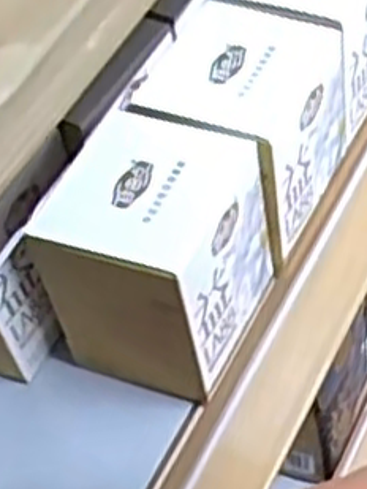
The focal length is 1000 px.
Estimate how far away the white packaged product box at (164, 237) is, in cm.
38.7
